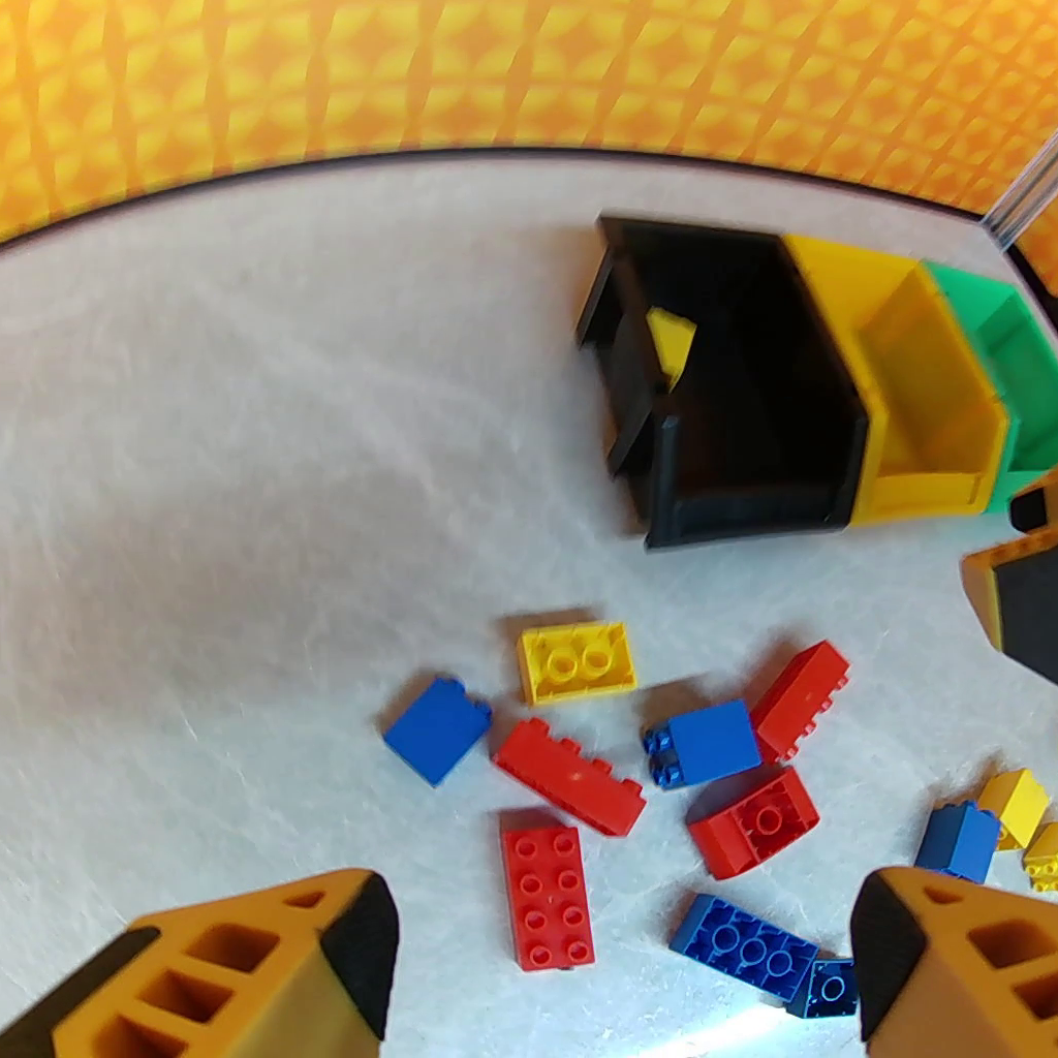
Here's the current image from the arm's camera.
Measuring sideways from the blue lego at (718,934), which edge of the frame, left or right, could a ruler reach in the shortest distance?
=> right
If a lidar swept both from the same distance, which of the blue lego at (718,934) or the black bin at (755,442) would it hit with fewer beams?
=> the blue lego
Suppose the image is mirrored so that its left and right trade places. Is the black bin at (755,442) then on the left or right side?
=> left
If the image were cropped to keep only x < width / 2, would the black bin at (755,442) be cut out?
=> yes
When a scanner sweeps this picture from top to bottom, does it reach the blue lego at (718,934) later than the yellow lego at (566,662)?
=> yes
